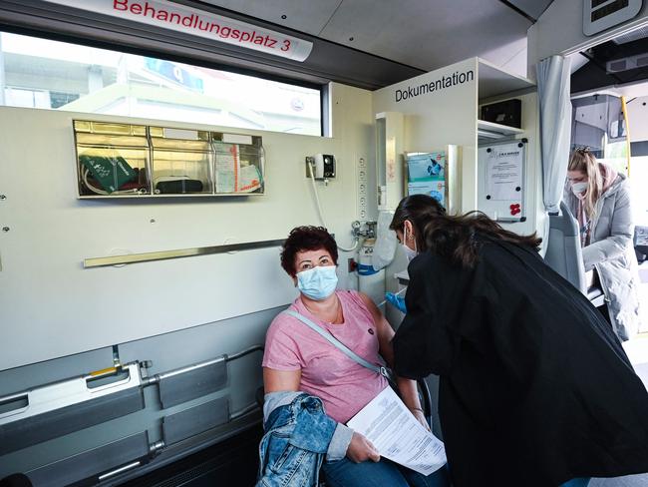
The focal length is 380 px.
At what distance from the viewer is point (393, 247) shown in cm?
257

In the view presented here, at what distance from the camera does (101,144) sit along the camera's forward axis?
5.29ft

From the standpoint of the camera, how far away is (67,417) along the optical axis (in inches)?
62.9

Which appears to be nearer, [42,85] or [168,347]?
[42,85]

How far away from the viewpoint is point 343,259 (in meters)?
2.60

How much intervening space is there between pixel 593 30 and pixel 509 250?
5.31ft

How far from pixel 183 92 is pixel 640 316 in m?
3.23

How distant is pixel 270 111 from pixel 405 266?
1.35 meters

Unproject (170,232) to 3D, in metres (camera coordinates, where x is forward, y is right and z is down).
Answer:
(1.87, -0.76, -0.06)

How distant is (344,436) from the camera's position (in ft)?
4.28

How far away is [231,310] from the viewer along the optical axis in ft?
6.88

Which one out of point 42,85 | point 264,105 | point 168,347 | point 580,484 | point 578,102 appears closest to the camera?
point 580,484

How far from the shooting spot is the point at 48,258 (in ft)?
5.18

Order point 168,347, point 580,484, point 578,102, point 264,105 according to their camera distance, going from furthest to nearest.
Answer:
point 578,102
point 264,105
point 168,347
point 580,484

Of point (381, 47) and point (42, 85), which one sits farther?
point (381, 47)

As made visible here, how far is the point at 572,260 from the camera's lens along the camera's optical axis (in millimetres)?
2273

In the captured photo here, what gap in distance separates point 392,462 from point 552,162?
1901 mm

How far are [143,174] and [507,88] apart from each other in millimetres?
2207

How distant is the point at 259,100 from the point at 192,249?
3.24 feet

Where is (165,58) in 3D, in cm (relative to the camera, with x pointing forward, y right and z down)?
(193, -81, -95)

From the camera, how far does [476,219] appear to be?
121 cm

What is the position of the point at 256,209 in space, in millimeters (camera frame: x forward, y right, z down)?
(2152, -386, -197)

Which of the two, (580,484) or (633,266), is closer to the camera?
(580,484)
